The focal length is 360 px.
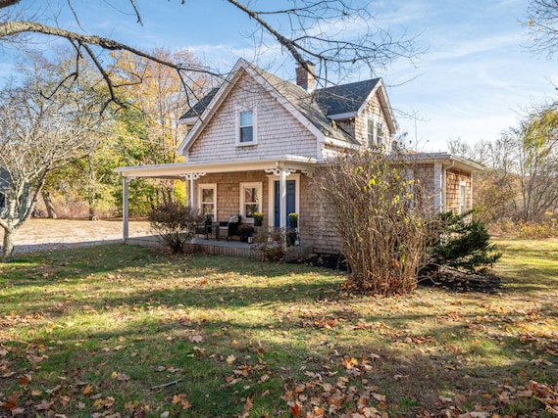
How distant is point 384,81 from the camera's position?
15.5ft

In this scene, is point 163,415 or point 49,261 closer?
point 163,415

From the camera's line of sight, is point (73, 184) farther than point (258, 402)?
Yes

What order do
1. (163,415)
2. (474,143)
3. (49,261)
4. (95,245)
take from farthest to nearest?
(474,143) → (95,245) → (49,261) → (163,415)

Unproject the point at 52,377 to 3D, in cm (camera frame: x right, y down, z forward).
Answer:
(-229, 170, 368)

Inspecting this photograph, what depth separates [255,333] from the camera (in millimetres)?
4853

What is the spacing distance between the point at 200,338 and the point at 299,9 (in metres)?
4.25

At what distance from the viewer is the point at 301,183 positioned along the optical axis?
41.9 ft

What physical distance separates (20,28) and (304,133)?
9.76 metres

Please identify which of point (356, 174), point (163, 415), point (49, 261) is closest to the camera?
point (163, 415)

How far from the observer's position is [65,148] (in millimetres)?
10401

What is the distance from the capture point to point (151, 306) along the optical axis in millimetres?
6096

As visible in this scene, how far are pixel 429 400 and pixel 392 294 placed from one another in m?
3.61

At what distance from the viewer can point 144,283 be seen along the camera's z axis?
7.90 metres

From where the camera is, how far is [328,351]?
429 cm

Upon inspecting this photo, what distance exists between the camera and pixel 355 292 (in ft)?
22.9

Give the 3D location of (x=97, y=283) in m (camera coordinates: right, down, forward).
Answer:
(-3.92, 1.61, 7.87)

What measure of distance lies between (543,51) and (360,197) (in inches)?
269

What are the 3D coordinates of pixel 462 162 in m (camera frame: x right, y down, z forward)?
(5.63, -1.42, 11.13)

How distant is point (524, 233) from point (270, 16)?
1408 centimetres

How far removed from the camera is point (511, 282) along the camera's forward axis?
8.00m

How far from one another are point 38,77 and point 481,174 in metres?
24.0

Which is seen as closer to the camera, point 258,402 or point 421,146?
point 258,402
